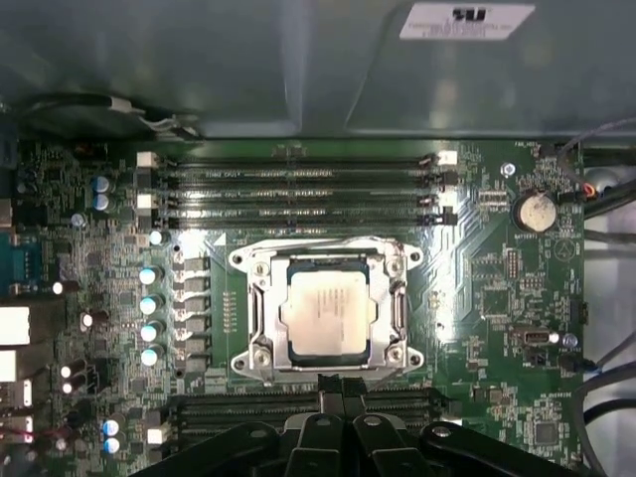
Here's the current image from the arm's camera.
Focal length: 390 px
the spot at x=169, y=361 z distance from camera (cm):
21.0
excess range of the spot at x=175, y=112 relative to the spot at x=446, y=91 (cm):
2.9
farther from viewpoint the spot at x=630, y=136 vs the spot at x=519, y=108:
spot at x=630, y=136
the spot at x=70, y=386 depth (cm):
19.5
